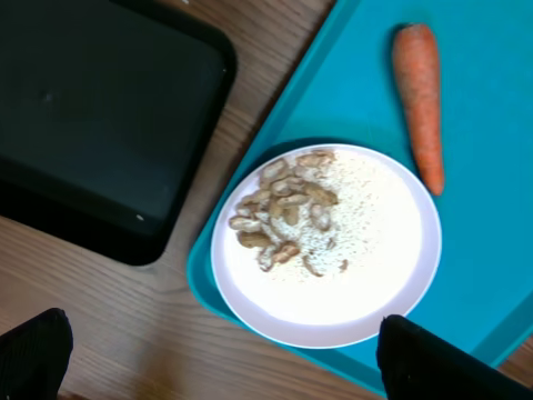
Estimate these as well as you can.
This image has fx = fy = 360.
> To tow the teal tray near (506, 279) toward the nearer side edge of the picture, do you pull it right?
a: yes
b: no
a
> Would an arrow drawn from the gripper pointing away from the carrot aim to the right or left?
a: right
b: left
b
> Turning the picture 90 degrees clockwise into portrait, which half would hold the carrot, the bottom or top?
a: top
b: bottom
b
